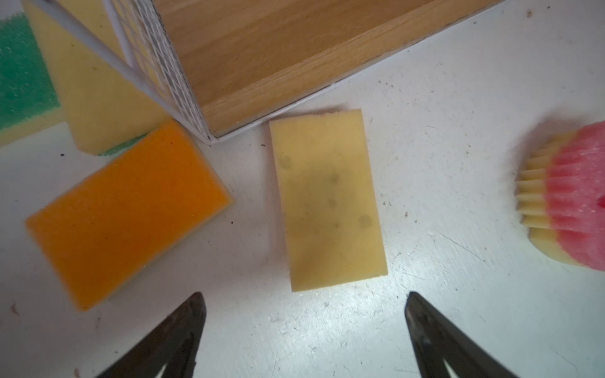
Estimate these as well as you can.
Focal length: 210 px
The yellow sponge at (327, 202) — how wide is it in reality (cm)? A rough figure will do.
7
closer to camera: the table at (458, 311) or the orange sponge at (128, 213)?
orange sponge
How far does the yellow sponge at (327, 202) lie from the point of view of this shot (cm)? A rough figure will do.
16
